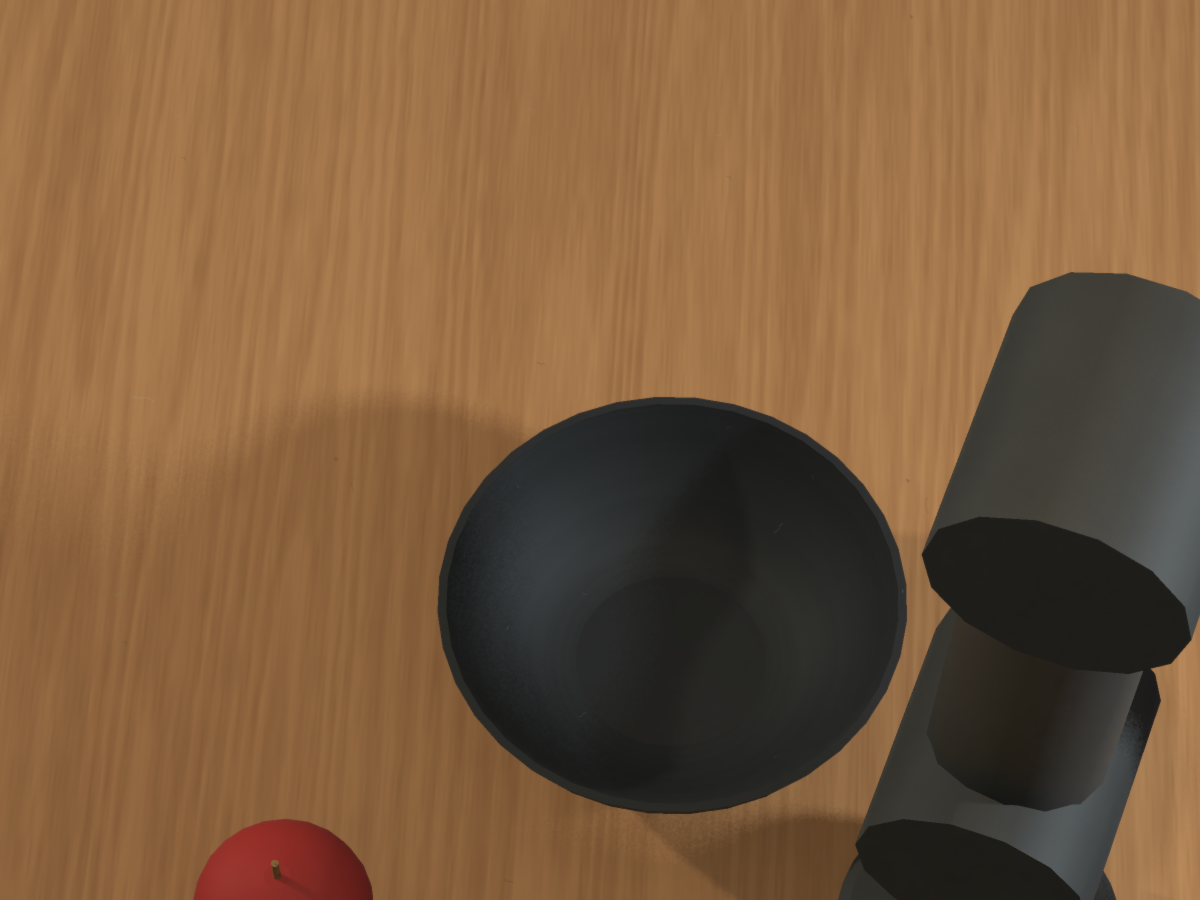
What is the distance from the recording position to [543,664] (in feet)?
4.534

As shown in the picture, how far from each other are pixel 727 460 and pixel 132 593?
219 mm

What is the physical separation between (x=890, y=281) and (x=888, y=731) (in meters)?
0.188

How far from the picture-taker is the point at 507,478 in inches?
54.10

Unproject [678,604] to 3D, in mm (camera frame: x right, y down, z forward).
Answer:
(28, 55, 1397)

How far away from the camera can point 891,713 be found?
1.379 metres

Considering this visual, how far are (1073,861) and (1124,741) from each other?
0.148 ft

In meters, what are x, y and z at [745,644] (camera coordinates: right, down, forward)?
(0.052, 0.069, 1.389)

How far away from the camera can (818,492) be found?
1.382 metres

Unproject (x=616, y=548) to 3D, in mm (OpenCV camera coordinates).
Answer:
(6, 35, 1404)

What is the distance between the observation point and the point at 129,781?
4.487 feet

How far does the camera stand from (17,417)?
144.2 cm

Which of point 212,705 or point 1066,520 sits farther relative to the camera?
point 212,705

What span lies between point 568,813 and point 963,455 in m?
0.372

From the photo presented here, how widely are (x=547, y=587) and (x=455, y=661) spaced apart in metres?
0.071

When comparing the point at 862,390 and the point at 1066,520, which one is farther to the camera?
the point at 862,390

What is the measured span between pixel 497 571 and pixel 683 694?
0.079 m

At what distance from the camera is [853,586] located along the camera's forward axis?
1.373m

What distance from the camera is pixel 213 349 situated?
4.778 feet

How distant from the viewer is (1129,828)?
1.356 metres
